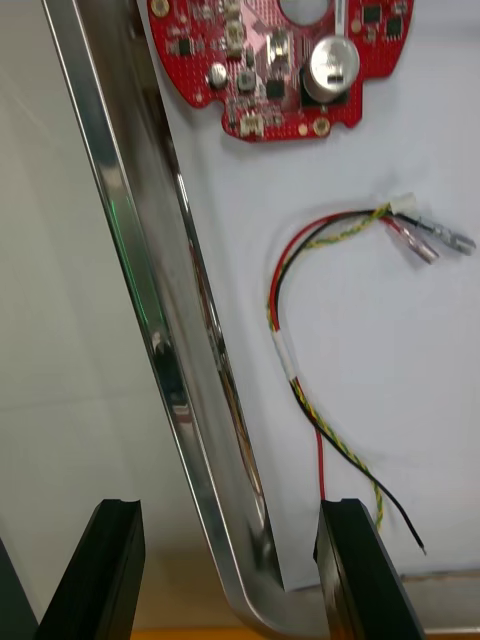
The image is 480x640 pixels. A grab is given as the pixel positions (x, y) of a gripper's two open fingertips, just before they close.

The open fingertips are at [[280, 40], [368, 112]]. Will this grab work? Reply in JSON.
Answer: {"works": true}

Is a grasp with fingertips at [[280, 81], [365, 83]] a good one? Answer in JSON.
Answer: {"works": true}

